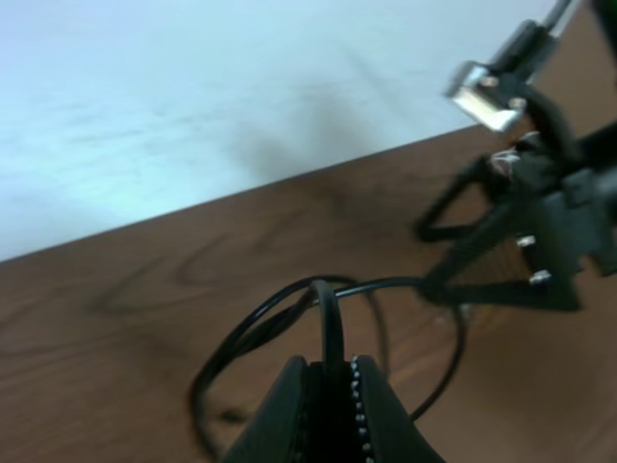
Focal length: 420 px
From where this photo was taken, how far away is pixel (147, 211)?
555 mm
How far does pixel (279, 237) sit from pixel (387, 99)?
281 mm
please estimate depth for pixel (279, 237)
583 mm
